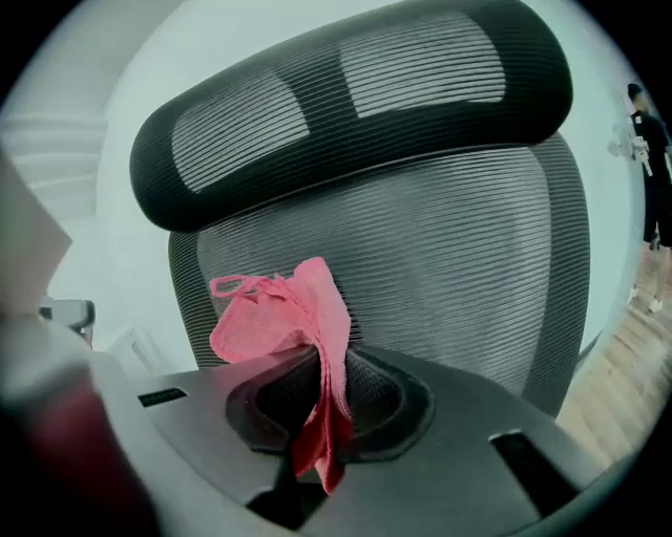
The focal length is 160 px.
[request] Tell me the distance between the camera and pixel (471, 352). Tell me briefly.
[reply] 4.0 in from the camera.
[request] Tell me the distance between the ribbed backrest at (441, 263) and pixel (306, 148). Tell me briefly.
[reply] Looks like 5.2 in.
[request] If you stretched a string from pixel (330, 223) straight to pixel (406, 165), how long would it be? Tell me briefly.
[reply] I get 3.1 in.
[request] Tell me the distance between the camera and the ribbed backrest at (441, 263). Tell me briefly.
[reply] 4.2 in from the camera.
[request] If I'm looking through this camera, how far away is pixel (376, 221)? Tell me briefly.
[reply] That's 4.7 in.
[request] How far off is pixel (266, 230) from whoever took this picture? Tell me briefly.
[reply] It's 5.6 in away.
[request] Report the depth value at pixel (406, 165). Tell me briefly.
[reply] 4.2 in, roughly.
